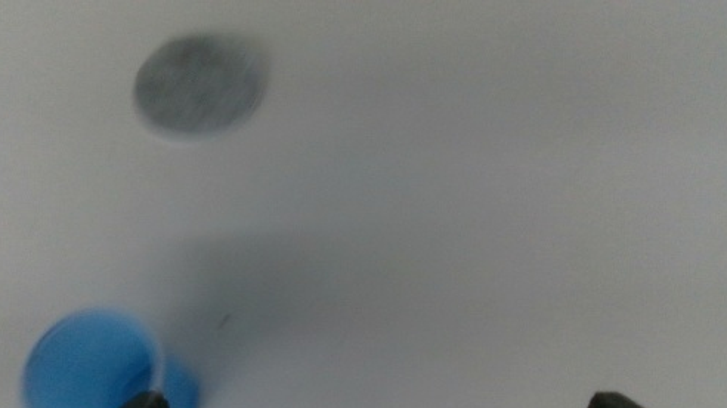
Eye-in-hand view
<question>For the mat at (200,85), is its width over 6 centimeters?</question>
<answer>yes</answer>
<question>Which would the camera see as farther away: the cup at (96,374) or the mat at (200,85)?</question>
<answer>the mat</answer>
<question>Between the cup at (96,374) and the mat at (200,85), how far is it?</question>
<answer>21 centimeters</answer>
